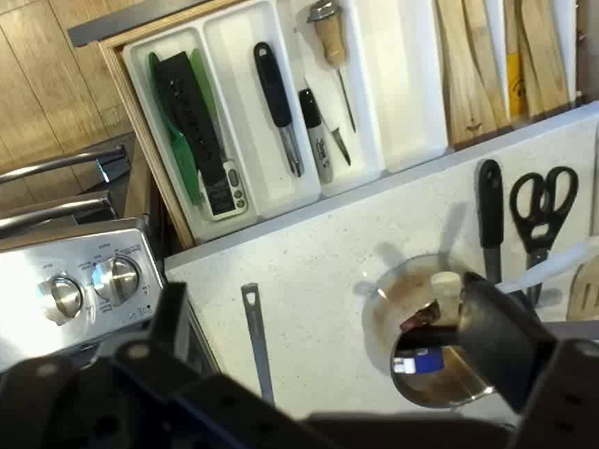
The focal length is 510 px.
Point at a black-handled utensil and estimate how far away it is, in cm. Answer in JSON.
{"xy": [488, 173], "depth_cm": 59.9}
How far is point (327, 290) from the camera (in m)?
0.65
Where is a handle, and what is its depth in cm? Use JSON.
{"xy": [264, 57], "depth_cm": 65.6}
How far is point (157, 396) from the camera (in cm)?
9.9
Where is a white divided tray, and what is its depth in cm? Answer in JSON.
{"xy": [227, 32], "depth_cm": 64.7}
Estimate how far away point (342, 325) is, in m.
0.68
